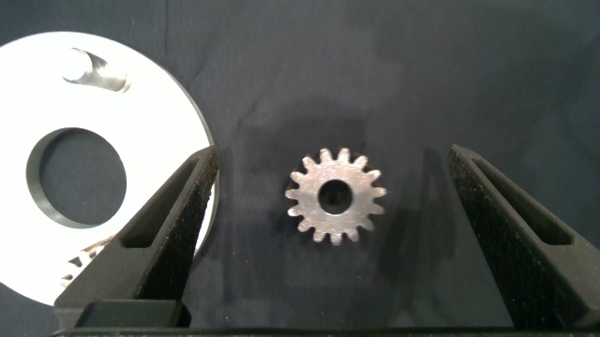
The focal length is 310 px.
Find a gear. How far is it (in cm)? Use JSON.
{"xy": [340, 171], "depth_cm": 13.6}
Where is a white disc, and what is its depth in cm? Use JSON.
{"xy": [144, 116], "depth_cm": 14.5}
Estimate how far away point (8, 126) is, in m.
0.147
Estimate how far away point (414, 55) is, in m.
0.144
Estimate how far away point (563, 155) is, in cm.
14.7
